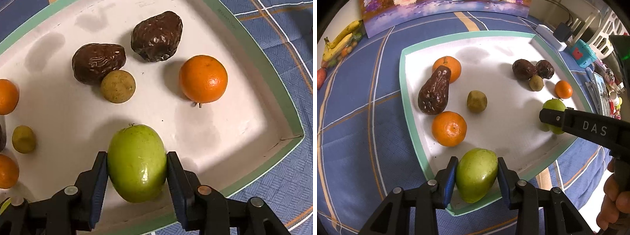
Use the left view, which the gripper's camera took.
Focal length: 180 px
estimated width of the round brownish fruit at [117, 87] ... 2.5 cm.
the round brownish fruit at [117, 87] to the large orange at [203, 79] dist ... 5.9 cm.
